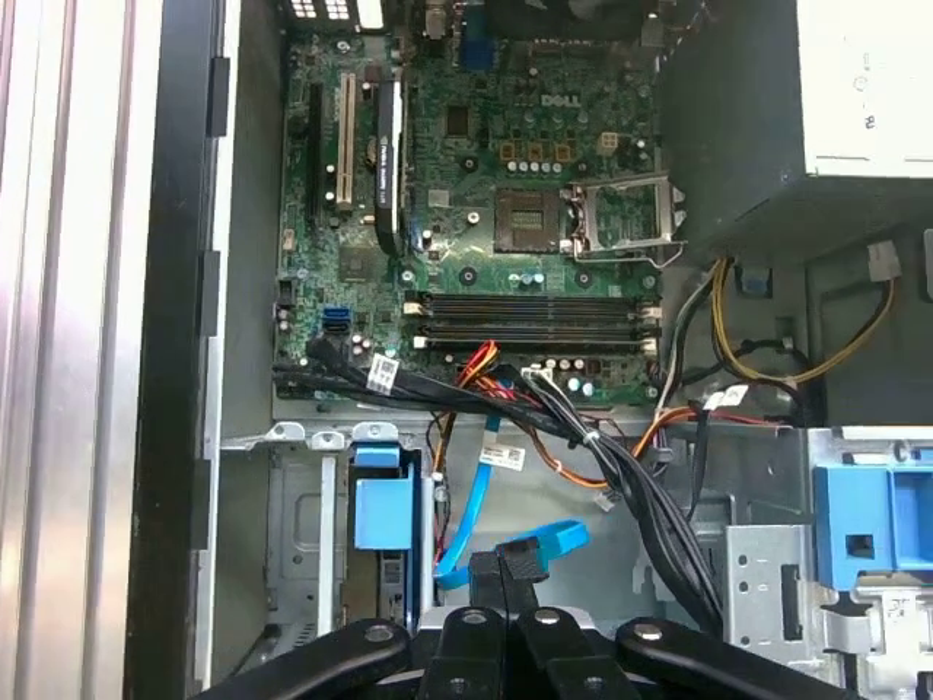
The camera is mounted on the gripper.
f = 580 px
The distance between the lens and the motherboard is 0.38 m.
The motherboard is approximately 0.24 m in width.
